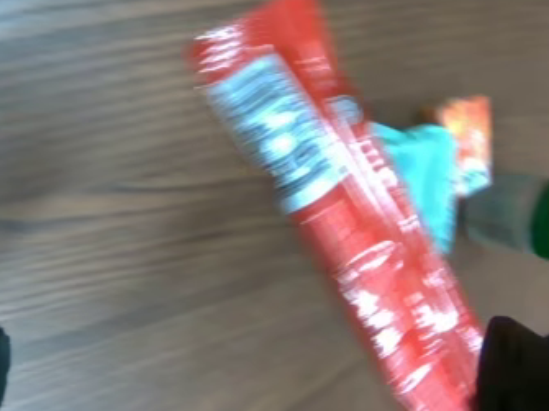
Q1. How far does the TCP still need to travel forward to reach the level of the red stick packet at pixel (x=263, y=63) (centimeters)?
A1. 3.2 cm.

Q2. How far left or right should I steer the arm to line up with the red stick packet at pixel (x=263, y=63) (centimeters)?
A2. Right by 0.7 cm.

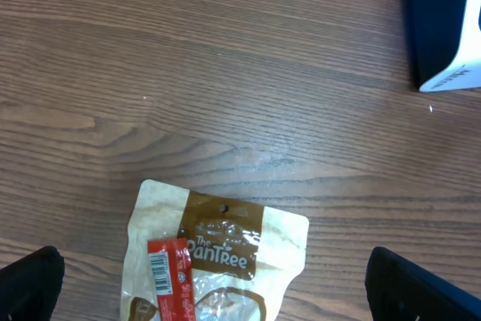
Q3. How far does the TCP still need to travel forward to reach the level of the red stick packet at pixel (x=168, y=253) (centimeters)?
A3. 10.4 cm.

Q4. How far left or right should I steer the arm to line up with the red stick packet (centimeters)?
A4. Left by 3.2 cm.

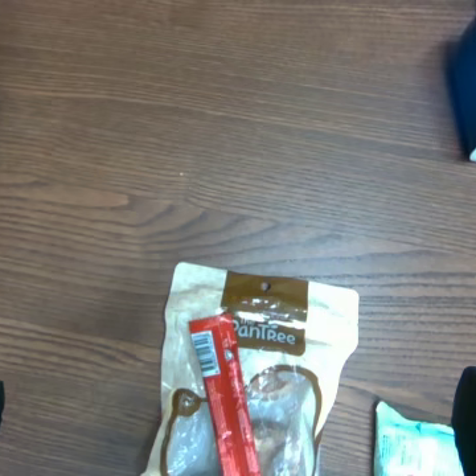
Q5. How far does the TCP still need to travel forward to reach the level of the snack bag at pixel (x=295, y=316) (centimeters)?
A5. 20.9 cm.

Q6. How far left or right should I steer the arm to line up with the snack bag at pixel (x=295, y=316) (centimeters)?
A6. Right by 5.8 cm.

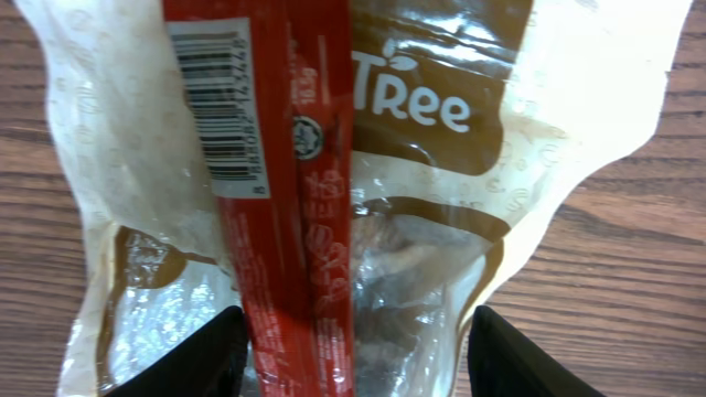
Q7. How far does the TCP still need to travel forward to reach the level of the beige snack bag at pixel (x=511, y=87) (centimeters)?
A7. 2.8 cm.

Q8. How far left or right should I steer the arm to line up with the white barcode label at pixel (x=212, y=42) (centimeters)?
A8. Left by 2.6 cm.

